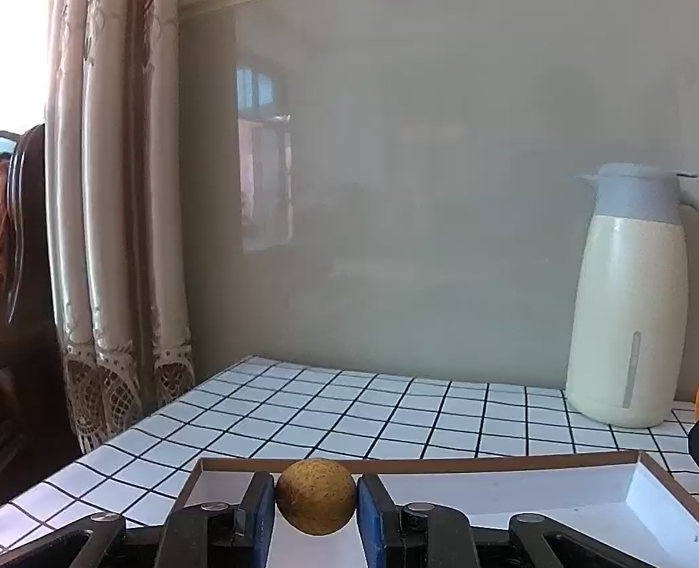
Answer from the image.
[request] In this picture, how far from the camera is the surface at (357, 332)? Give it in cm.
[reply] 67.7 cm
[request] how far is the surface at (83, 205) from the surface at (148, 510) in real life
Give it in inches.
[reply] 17.8 in
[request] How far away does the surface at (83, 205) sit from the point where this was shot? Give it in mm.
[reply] 610 mm
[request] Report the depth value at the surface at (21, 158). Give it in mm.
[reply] 664 mm
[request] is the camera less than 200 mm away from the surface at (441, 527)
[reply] yes
